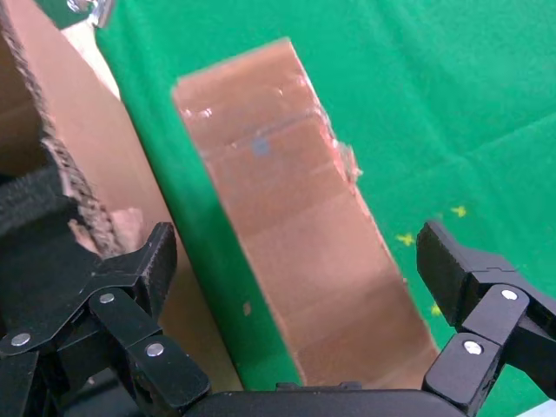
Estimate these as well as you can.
* **viewer distance to the cardboard box seen at (303, 226):** 145 mm
* **pixel (225, 156) depth estimate:** 144 mm
